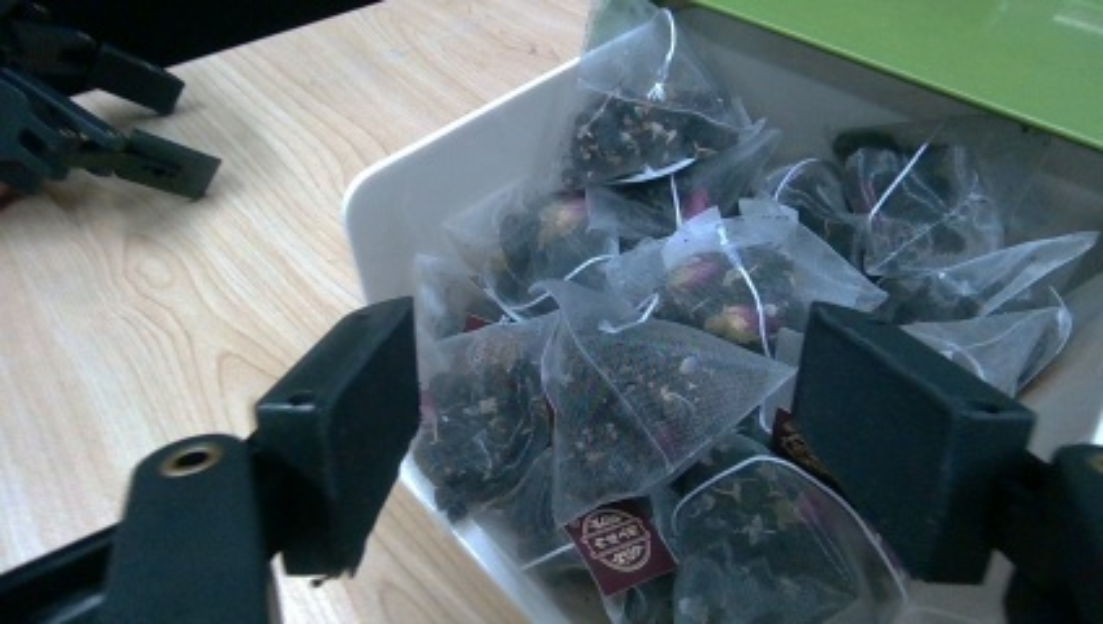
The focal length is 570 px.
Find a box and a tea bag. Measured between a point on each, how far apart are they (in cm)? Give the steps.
Box: pixel (810, 89), depth ≈ 16.4 cm
Tea bag: pixel (654, 383), depth ≈ 11.5 cm
Gap across the image ≈ 9.6 cm
Depth gap = 16.4 - 11.5 = 4.9 cm
Straight-line distance = sqrt(gap across the image^2 + depth gap^2) = sqrt(9.6^2 + 4.9^2) = 10.8 cm
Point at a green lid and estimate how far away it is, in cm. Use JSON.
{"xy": [1005, 53], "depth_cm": 14.1}
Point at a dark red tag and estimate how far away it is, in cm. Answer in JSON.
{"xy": [617, 542], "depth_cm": 11.8}
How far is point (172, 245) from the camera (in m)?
0.267
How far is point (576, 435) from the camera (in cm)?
11.9
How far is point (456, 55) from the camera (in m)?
0.395
